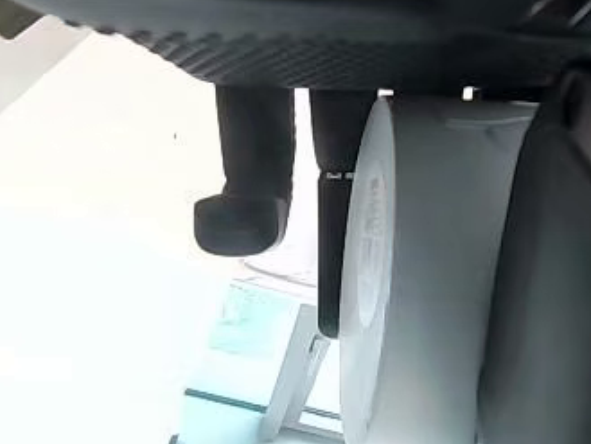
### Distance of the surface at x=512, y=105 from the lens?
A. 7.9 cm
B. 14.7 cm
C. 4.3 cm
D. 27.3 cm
A. 7.9 cm

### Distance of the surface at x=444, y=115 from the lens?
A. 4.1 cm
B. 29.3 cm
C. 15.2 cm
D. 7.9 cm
D. 7.9 cm

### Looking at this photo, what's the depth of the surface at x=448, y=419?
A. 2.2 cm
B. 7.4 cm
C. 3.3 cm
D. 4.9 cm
B. 7.4 cm

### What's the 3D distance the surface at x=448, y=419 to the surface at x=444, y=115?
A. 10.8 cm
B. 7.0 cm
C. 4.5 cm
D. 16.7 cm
C. 4.5 cm

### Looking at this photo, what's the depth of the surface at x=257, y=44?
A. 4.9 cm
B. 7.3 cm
B. 7.3 cm

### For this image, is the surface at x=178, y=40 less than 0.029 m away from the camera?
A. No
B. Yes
A. No

